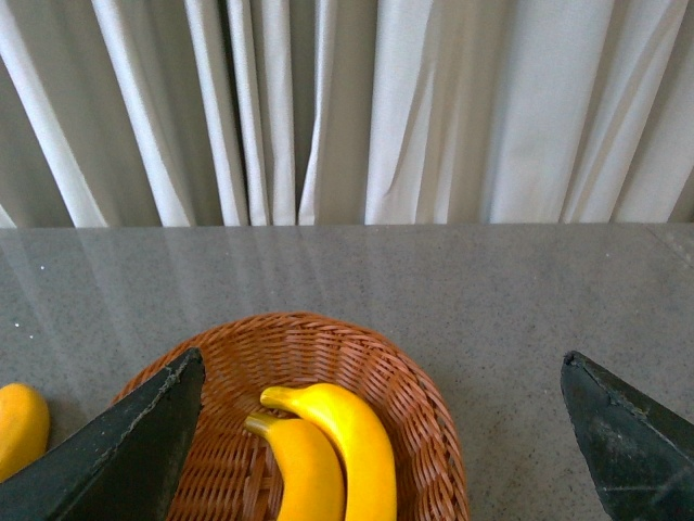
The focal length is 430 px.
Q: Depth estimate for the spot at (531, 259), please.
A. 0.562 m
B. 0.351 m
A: A
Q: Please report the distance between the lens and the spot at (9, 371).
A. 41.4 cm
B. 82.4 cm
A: A
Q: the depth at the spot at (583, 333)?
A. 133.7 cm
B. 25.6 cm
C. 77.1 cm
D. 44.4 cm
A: D
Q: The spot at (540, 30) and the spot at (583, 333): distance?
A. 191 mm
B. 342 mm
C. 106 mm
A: B
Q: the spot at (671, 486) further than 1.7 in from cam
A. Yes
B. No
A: A
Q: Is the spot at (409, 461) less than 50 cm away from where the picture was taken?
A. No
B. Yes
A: B
